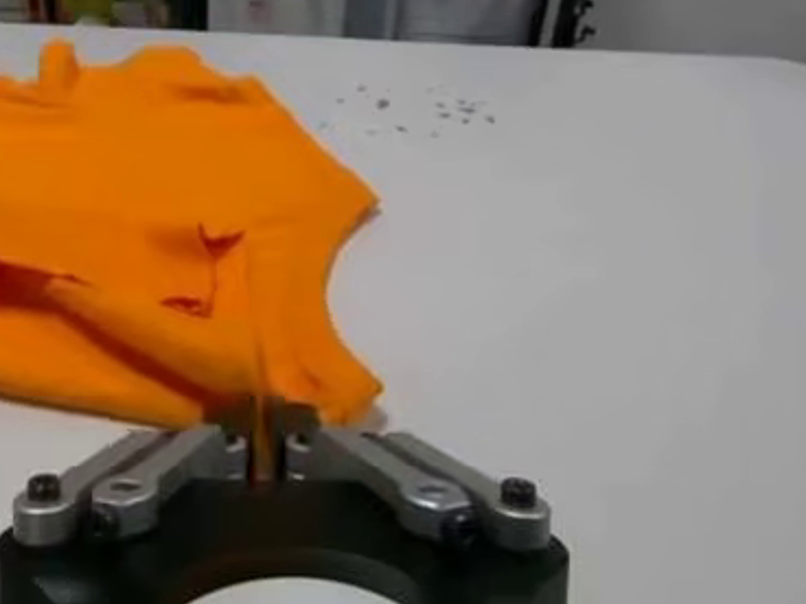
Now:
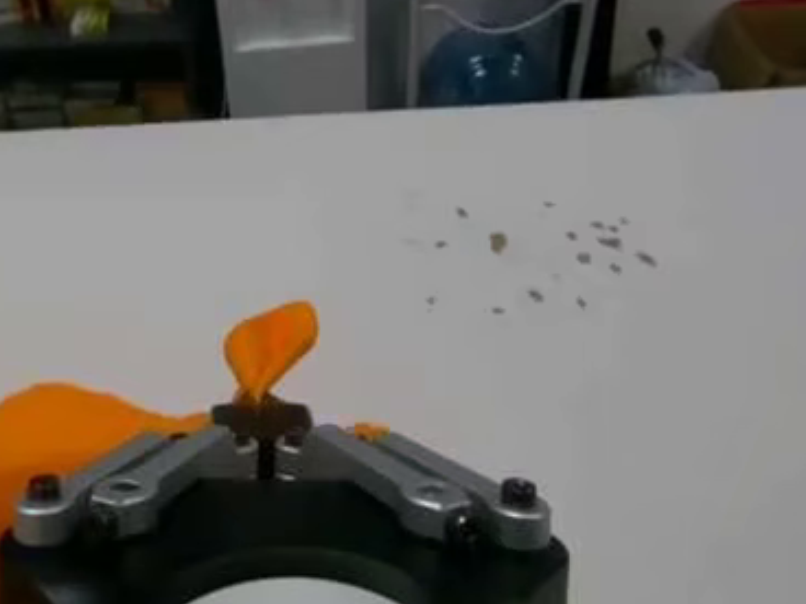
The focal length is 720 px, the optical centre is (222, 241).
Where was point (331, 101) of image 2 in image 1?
hidden
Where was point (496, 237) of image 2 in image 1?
[380, 104]
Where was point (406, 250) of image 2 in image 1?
[310, 105]
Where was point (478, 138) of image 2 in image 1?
[386, 58]
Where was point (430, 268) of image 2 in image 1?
[325, 114]
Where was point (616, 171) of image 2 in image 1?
[484, 82]
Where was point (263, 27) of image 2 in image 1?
hidden
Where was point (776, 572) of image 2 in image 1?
[512, 254]
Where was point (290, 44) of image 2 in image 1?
hidden
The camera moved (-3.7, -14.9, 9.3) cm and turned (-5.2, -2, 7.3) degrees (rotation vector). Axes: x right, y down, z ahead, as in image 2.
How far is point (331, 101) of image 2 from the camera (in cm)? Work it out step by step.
In image 1: hidden, so can't triangulate
Depth ~ 154.0 cm
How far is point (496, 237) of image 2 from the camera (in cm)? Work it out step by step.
In image 1: (380, 104)
Lens distortion: small
With the camera's turn undone = (380, 104) rotated by (5.2, 2, -7.3) degrees = (387, 12)
Shift in y = 12 - 237 = -225 px
Pixels from centre = 12 - 241 = -229 px
Depth = (focal length * move down - pixels from centre * move ahead) / shift = (720 * (-14.9) - (-229) * 9.3) / (-225) = (-10728 - (-2129.7)) / (-225) = -8598.3 / (-225) = 38.2 cm
